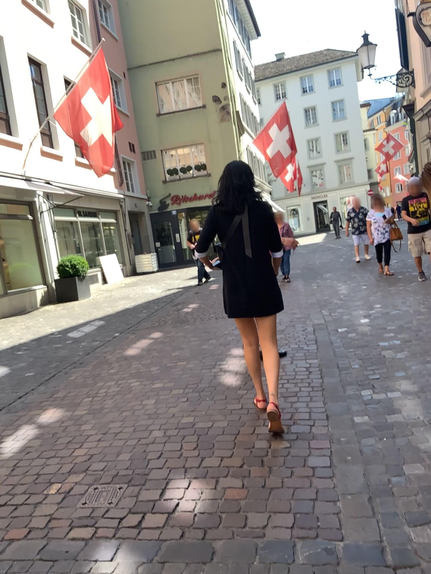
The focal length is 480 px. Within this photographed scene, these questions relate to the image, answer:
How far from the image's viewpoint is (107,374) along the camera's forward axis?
15.8ft

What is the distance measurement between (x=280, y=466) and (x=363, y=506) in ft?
1.72

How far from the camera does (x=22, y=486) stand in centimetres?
270

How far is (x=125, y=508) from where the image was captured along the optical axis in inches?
92.0

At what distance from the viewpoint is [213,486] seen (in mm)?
2439

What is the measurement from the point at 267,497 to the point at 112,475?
0.92 metres

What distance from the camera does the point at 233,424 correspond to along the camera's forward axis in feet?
10.5

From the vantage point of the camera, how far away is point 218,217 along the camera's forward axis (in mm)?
3123

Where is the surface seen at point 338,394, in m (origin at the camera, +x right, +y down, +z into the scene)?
(0.90, 0.80, 3.54)

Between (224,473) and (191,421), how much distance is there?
792 mm

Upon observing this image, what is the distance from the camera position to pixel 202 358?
4992 millimetres

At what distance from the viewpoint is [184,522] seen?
2.17 meters

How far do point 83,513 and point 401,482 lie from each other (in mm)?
1547

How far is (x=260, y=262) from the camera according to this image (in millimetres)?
3047

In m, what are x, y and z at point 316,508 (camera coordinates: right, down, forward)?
(0.45, 1.01, 2.18)

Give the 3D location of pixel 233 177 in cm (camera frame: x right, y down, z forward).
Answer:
(11, -68, 300)
